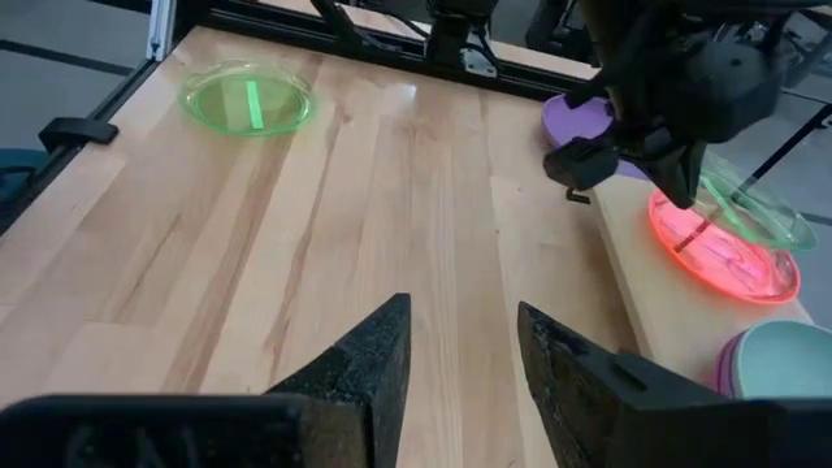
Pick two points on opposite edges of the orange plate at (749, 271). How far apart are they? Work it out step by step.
True span ≈ 14.9 cm
Opposite edges: (650, 222), (798, 292)
Span in pixels = √((798 - 650)² + (292 - 222)²) = 164 px
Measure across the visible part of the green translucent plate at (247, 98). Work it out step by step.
True span ≈ 15.1 cm
Opposite edges: (178, 98), (311, 98)
Span in pixels = 311 - 178 = 133 px
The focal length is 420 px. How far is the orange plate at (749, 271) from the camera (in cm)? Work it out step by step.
Depth = focal length · true span / span in pixels = 420 · 14.9 / 164 = 38.2 cm
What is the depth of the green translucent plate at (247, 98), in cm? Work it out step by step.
Depth = focal length · true span / span in pixels = 420 · 15.1 / 133 = 47.7 cm
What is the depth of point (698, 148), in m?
0.322
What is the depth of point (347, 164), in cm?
46.9
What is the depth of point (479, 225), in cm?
44.9
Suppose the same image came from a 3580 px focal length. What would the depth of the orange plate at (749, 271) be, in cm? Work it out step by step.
Depth = focal length · true span / span in pixels = 3580 · 14.9 / 164 = 325.3 cm
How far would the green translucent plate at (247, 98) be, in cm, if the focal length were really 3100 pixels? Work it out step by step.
Depth = focal length · true span / span in pixels = 3100 · 15.1 / 133 = 352.0 cm
